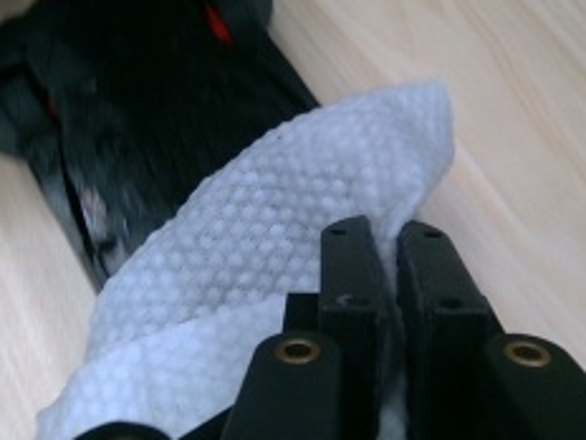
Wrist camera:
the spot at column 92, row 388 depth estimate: 3.7 inches
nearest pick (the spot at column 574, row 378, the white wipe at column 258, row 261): The spot at column 574, row 378
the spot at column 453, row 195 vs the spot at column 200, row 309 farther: The spot at column 453, row 195
